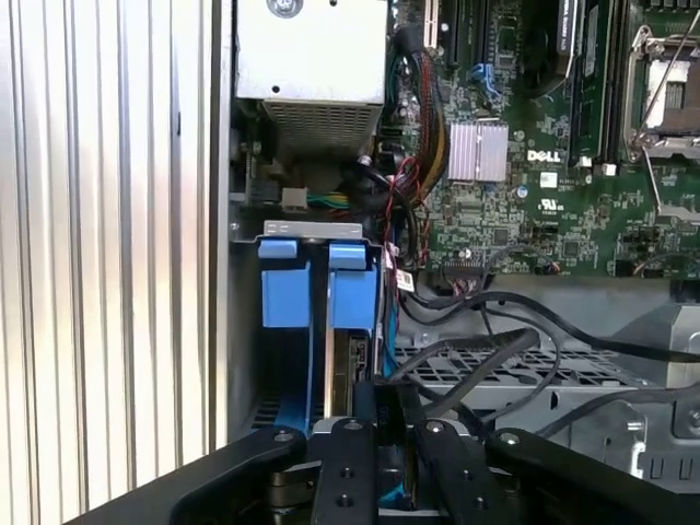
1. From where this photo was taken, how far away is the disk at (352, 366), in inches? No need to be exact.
Its depth is about 8 in.
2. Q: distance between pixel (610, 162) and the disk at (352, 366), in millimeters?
About 258 mm, straight-line.
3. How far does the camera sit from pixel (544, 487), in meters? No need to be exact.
0.09 m from the camera.
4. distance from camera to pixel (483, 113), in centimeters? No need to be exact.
It's 32 cm away.
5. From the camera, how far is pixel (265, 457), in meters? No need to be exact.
Maybe 0.10 m.
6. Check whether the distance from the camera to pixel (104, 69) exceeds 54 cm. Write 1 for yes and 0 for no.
0
